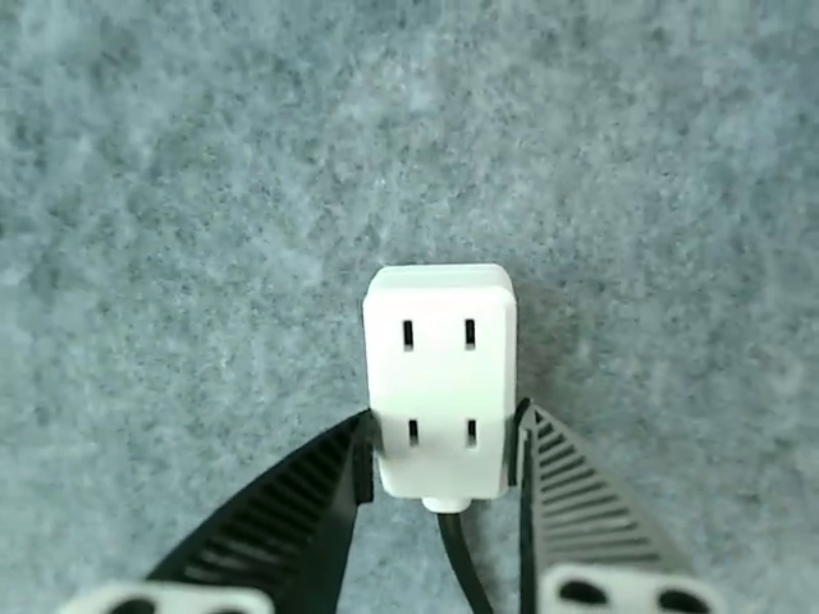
In this image, is the white plug block @ x=439, y=320 narrower than 4.3 cm?
1) Yes 2) No
1
Tell me the distance between the camera and the white plug block @ x=439, y=320.
1) 11.9 cm 2) 6.5 cm
1
